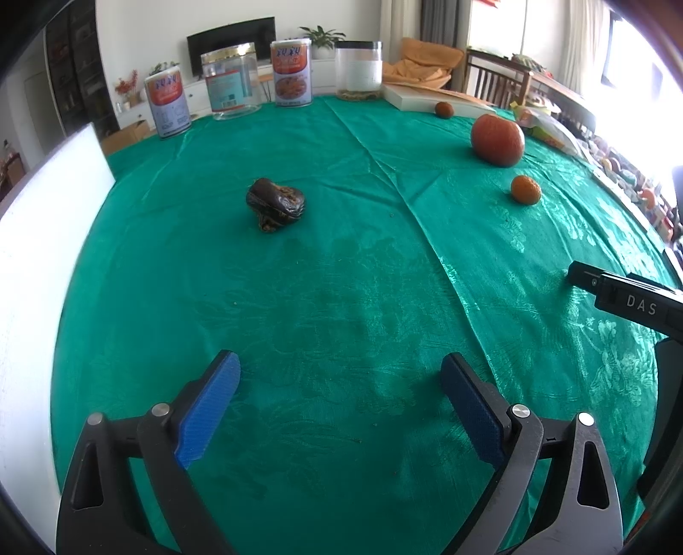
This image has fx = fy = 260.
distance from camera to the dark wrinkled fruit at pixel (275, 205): 15.0 cm
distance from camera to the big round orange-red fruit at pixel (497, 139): 21.3 cm
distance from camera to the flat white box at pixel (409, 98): 33.1 cm
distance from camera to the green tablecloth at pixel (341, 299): 13.6 cm
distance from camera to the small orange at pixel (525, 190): 18.5 cm
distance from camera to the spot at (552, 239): 17.0 cm
